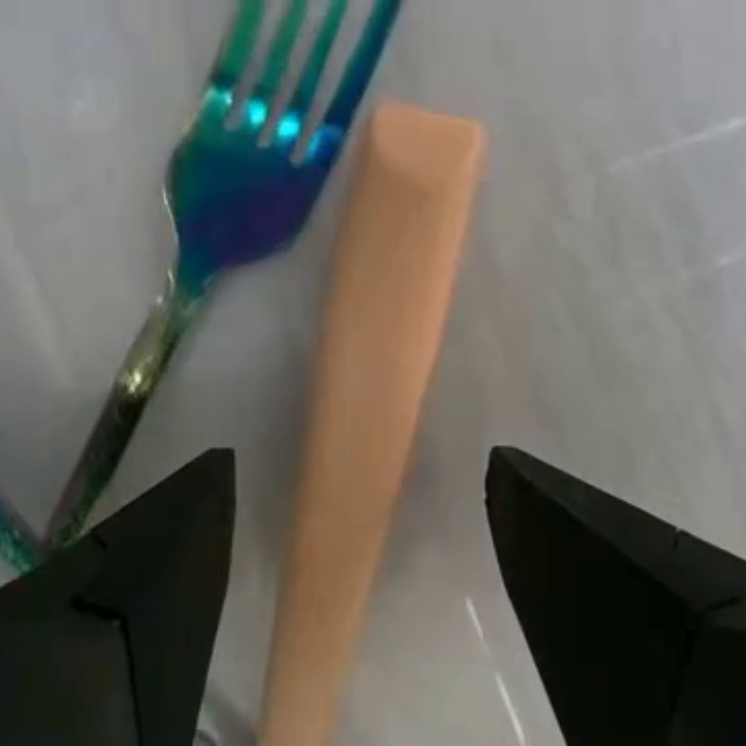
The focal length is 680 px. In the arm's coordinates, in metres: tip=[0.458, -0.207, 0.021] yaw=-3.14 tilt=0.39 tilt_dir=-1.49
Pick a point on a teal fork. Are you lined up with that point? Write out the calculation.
Teal fork: at (245, 179)
Where the gripper would land: (380, 485)
Error right in the picture ≈ -0.023 m
Error up in the picture ≈ 0.051 m
Picture right, in the arm's axes = (cos(yaw), sin(yaw)) = (cos(-3.14), sin(-3.14)) = (-1.000, -0.002)
Picture up, in the arm's axes = (-sin(yaw), cos(yaw)) = (0.002, -1.000)
Move = error right × picture right + error up × picture up = -0.023 × (-1.000, -0.002) + 0.051 × (0.002, -1.000) = (0.023, -0.051) m
Goal = tip + move = (0.458, -0.207) + (0.023, -0.051) = (0.481, -0.258) m
Distance to move = √(0.023² + (-0.051)²) = 0.056 m
Lined up (within 0.02 m)? 0.056 ≥ 0.02, so no
